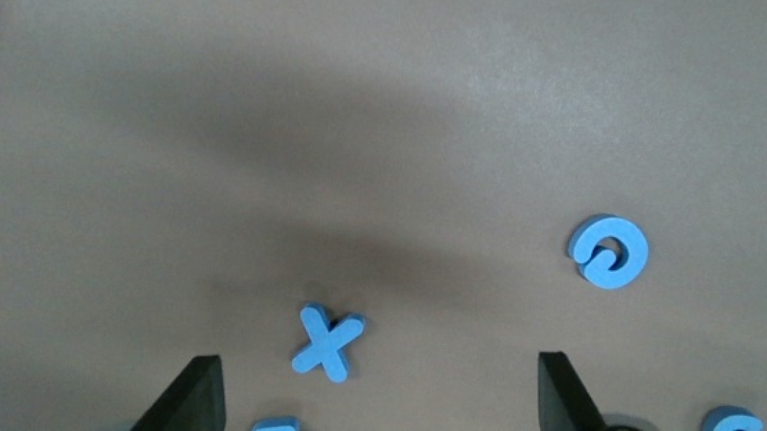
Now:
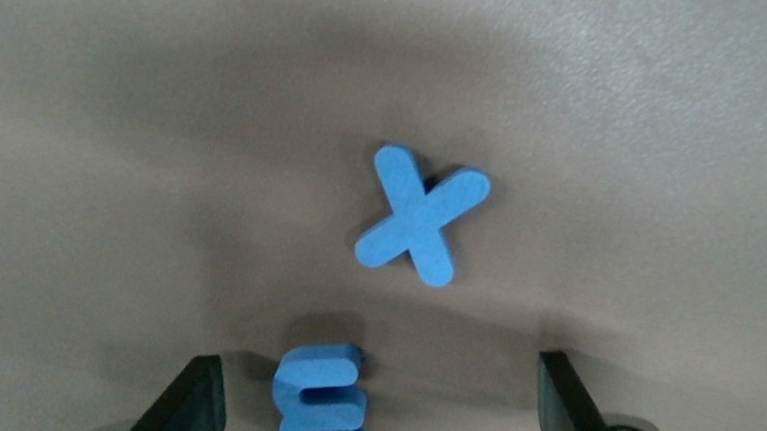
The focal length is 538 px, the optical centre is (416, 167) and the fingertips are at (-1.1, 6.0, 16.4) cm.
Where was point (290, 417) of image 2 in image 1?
out of view
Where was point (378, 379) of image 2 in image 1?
out of view
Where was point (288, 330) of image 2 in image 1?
[256, 409]
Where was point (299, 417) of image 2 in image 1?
out of view
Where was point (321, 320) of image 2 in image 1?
[275, 403]
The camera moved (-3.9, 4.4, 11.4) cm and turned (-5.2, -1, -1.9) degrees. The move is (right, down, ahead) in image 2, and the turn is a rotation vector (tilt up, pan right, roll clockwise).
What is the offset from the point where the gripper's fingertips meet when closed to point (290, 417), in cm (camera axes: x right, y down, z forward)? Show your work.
Match in image 1: out of view, so can't triangulate
Depth by eye: about 14.4 cm
Right of the camera = (x - centre x) * depth / focal length = (290 - 416) * 14.4 / 538 = -3.4 cm
Down from the camera = (y - centre y) * depth / focal length = (417 - 167) * 14.4 / 538 = 6.7 cm
From the fingertips = (right, down, depth) - fingertips = (-3.4, 6.7, 14.4) - (-1.1, 6.0, 16.4) = (-2.3, 0.7, -2.0) cm
Between the fingers? maybe
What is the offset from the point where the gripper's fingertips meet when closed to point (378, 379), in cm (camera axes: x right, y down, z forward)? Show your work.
Match in image 1: out of view, so can't triangulate
Depth by eye: about 14.8 cm
Right of the camera = (x - centre x) * depth / focal length = (378 - 416) * 14.8 / 538 = -1.0 cm
Down from the camera = (y - centre y) * depth / focal length = (379 - 167) * 14.8 / 538 = 5.8 cm
From the fingertips = (right, down, depth) - fingertips = (-1.0, 5.8, 14.8) - (-1.1, 6.0, 16.4) = (0.1, -0.2, -1.6) cm
Between the fingers? yes
